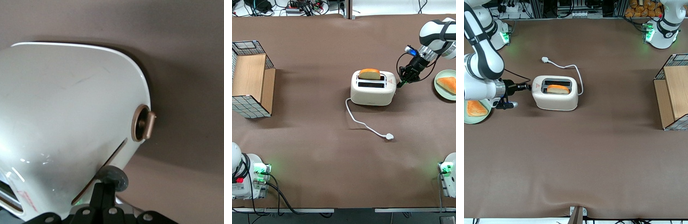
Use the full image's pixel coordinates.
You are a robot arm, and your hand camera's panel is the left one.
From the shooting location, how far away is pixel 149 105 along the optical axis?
0.755 ft

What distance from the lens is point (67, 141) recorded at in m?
0.141

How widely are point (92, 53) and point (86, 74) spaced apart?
4.5 centimetres

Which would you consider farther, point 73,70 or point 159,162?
point 159,162

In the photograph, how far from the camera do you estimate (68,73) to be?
18.2 centimetres

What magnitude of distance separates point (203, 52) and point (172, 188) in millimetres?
208

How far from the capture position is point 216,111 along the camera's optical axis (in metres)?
0.212

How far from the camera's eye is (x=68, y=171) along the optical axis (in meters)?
0.141

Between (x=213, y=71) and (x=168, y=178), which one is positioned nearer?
(x=213, y=71)

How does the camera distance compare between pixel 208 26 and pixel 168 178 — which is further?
pixel 168 178

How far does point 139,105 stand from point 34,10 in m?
0.186

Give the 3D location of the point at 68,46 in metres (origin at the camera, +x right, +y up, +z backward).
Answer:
(-0.049, 0.074, -0.242)

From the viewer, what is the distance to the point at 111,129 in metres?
0.175

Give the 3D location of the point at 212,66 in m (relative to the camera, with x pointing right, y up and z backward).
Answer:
(0.094, 0.043, -0.192)

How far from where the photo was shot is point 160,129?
0.265 meters

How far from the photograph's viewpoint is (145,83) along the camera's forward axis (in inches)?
8.63

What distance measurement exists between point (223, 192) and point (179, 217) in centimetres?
11.0
